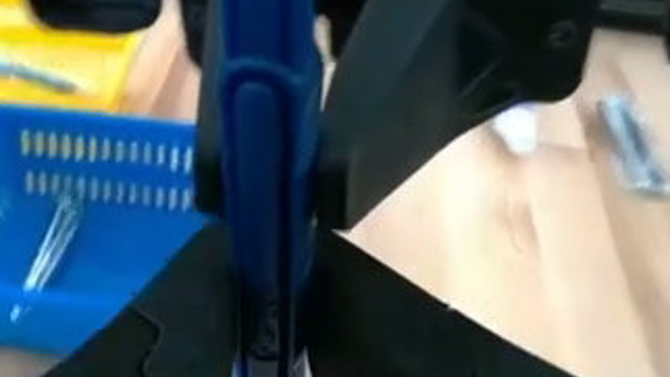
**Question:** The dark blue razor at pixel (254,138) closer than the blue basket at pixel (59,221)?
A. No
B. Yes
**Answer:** B

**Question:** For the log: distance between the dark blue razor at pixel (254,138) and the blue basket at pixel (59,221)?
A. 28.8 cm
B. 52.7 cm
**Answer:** A

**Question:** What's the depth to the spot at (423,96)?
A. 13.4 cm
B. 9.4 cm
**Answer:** B

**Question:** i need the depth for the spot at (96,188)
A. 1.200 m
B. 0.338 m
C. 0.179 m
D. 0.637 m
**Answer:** B

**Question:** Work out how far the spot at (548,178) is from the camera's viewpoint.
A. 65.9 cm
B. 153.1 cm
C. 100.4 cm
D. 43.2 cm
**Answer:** D

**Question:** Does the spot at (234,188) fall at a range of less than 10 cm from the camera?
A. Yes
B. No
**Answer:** A

